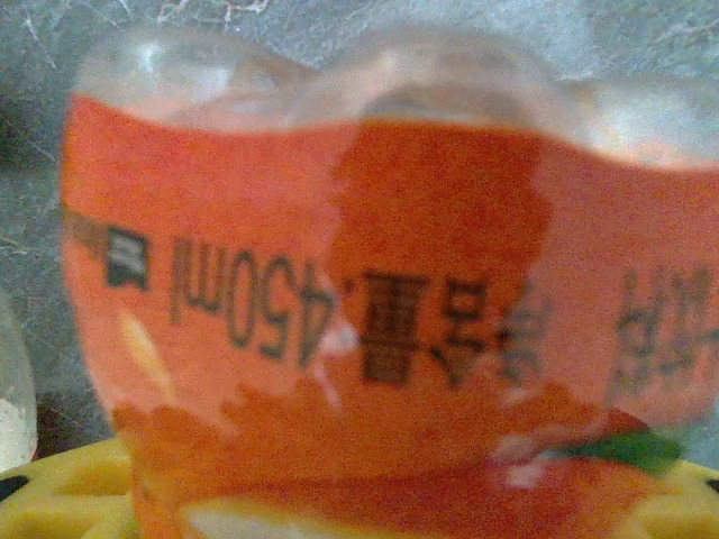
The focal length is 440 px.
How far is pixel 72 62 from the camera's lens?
0.266 feet

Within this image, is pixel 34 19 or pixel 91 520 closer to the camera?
pixel 91 520

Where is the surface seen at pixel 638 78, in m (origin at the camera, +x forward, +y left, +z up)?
(0.072, -0.045, 0.031)

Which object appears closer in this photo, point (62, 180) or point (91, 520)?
point (91, 520)

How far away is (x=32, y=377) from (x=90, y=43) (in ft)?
0.254

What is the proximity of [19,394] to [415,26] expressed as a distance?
0.114m

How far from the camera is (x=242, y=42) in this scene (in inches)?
3.01

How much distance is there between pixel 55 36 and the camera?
0.080m

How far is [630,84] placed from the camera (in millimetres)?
72

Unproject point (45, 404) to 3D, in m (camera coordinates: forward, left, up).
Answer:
(0.109, 0.080, -0.035)

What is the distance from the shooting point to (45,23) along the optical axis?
0.079 metres

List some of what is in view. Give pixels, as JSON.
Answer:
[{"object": "glossy orange-labelled bottle", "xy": [371, 304]}, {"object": "orange bottle", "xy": [393, 316]}]

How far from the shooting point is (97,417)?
108 millimetres

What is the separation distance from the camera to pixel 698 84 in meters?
0.071

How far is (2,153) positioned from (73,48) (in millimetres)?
27

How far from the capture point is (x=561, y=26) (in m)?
0.071

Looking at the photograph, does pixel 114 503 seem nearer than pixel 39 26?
Yes

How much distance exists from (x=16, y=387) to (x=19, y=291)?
22 millimetres
